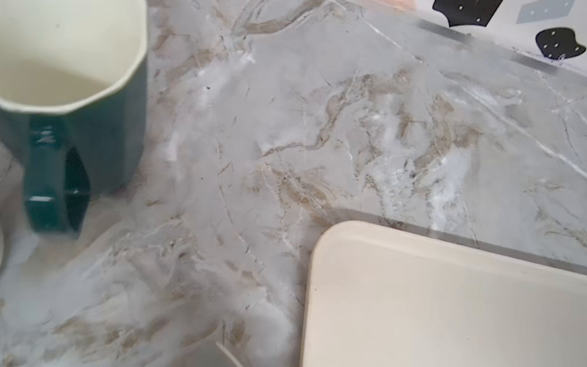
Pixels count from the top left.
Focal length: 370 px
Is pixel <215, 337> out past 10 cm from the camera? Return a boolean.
true
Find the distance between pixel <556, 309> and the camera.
It's roughly 30.7 cm from the lens.
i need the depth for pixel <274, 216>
Close to 26.4 cm.
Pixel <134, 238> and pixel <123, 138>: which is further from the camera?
Pixel <134, 238> is deeper.
